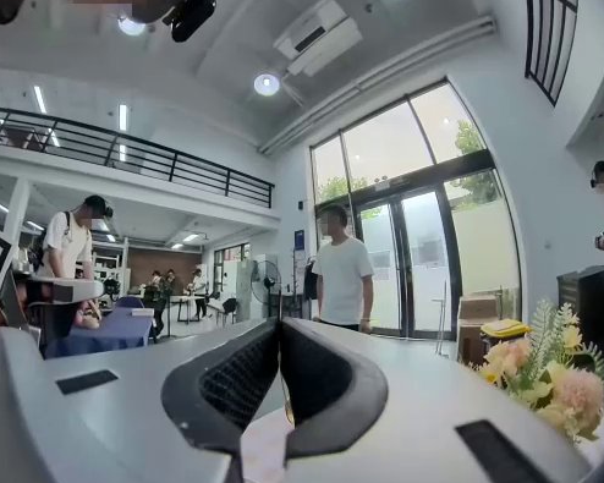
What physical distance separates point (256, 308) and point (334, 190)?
3.169 metres

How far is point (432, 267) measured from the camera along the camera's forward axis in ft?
8.407

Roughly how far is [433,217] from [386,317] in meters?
1.783

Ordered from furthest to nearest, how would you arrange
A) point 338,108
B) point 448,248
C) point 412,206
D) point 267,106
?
point 267,106
point 338,108
point 412,206
point 448,248

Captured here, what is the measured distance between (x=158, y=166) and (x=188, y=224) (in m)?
1.560

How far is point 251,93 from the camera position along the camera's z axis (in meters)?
3.784

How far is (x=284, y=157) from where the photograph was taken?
4.643 meters

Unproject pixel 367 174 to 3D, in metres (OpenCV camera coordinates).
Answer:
(1.291, -1.289, 3.388)

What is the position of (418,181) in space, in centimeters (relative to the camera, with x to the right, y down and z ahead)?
(191.8, -94.1, 269.0)

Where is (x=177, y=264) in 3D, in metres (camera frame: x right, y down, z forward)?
(-4.143, 0.839, 5.387)

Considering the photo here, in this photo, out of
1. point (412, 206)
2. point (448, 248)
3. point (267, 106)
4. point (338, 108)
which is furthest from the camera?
point (267, 106)

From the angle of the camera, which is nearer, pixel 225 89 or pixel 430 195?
pixel 430 195

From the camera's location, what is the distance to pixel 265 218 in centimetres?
423.8

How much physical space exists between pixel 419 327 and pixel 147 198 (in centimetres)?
483.5

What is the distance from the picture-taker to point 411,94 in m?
2.758

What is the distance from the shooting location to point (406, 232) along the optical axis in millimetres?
2874

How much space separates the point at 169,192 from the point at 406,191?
158.40 inches

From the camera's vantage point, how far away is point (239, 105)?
4.100 m

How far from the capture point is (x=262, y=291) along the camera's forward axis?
401.3 centimetres

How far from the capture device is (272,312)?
12.348 ft

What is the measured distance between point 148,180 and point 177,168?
775 mm

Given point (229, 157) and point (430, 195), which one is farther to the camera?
point (229, 157)
